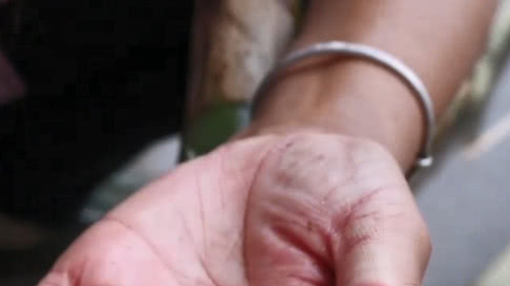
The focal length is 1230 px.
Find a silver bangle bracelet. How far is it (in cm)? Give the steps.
Pixel: (369, 56)
Edges: (286, 56), (434, 109)
Span in pixels = sqrt((434 - 286)^2 + (109 - 56)^2) = 157 px
Real span ≈ 5.8 cm
Depth = focal length * real span / span in pixels = 1230 * 5.8 / 157 = 45.4 cm
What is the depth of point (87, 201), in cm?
59.7
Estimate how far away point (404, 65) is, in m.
0.452
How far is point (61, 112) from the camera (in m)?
0.552
